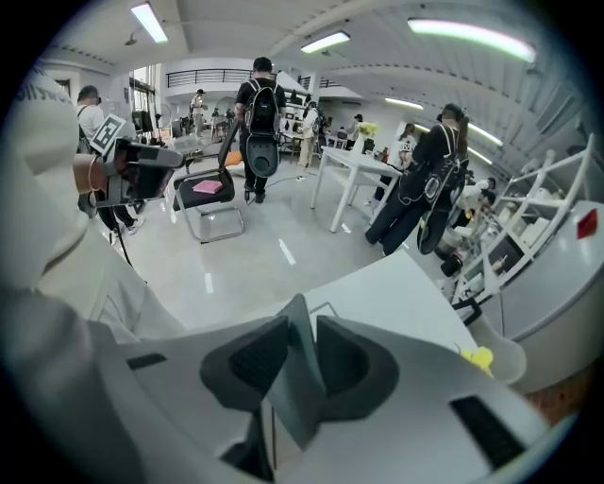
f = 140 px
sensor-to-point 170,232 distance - 1182 millimetres.
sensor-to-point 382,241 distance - 1448 millimetres.
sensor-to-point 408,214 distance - 1138 millimetres.
